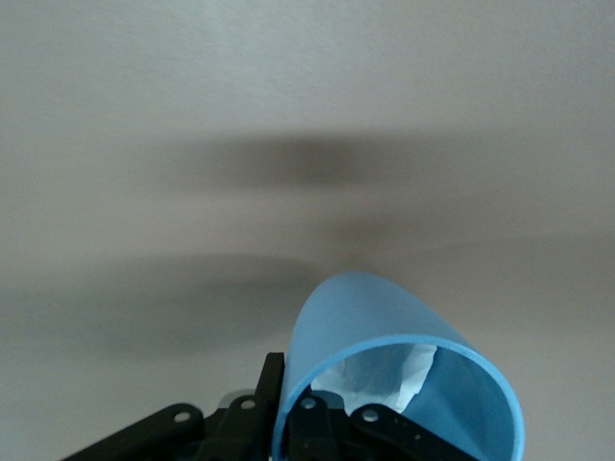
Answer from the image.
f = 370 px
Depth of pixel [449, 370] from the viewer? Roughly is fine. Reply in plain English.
The distance from the camera to pixel [449, 370] is 0.16 meters.

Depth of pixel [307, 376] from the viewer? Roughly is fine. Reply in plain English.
The distance from the camera to pixel [307, 376] is 0.11 meters.

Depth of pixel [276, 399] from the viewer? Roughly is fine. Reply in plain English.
The distance from the camera to pixel [276, 399] is 0.13 meters.

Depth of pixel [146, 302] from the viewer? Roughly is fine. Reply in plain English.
The distance from the camera to pixel [146, 302] is 0.24 meters.

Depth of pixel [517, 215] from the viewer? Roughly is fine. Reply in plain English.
The distance from the camera to pixel [517, 215] is 0.23 meters.

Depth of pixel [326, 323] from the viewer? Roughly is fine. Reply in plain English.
The distance from the camera to pixel [326, 323] is 0.14 meters.

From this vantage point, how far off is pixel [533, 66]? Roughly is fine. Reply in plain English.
The distance between the lens and pixel [533, 66] is 0.20 meters.

